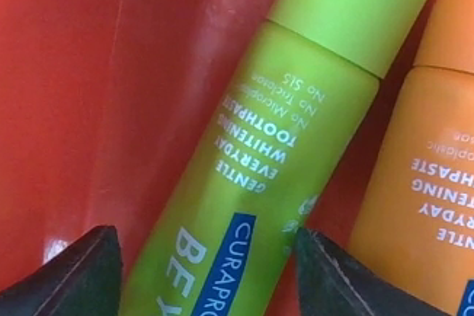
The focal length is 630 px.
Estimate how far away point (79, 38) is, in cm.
13.4
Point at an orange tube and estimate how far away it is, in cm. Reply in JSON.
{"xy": [464, 140], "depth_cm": 11.8}
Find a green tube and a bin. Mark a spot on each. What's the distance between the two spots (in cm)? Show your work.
Green tube: pixel (290, 111), depth ≈ 12.4 cm
Bin: pixel (42, 41), depth ≈ 11.9 cm
Difference across the image ≈ 5.0 cm
Depth difference = 12.4 - 11.9 = 0.5 cm
Total distance = √(difference across the image² + depth difference²) = √(5.0² + 0.5²) = 5.0 cm
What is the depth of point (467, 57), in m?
0.12
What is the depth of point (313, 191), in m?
0.13
